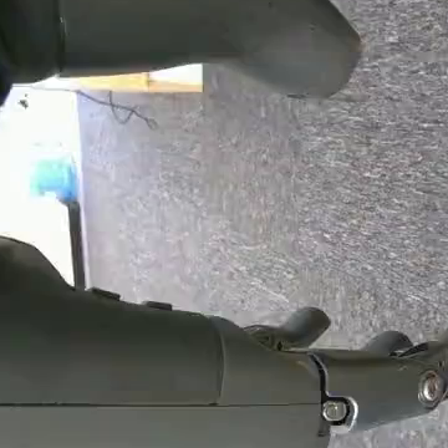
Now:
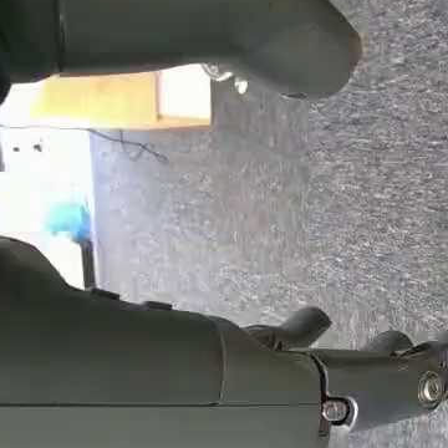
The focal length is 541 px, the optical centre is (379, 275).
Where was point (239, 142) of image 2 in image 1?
[230, 111]
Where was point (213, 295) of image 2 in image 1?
[201, 264]
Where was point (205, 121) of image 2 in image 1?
[197, 88]
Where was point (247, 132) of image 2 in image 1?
[238, 102]
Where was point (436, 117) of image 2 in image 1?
[428, 100]
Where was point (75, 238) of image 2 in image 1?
[62, 198]
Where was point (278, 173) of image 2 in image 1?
[268, 145]
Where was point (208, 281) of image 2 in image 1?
[196, 250]
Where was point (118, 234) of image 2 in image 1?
[106, 197]
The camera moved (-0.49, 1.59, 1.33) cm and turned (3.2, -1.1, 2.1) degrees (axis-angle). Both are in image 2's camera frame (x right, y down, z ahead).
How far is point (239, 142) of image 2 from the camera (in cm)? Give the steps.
Same point in image 1: (230, 111)
Lens distortion: small
With the camera's turn undone = (230, 111) rotated by (-3.2, 1.1, -2.1) degrees = (238, 149)
Disparity in y = 149 − 142 = 7 px, too small to triangulate
Depth by eye ≈ 131.6 cm
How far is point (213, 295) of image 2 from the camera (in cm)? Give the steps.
Same point in image 1: (201, 264)
Lens distortion: small
With the camera's turn undone = (201, 264) rotated by (-3.2, 1.1, -2.1) degrees = (213, 301)
Disparity in y = 301 − 295 = 6 px, too small to triangulate
Depth by eye ≈ 157.9 cm
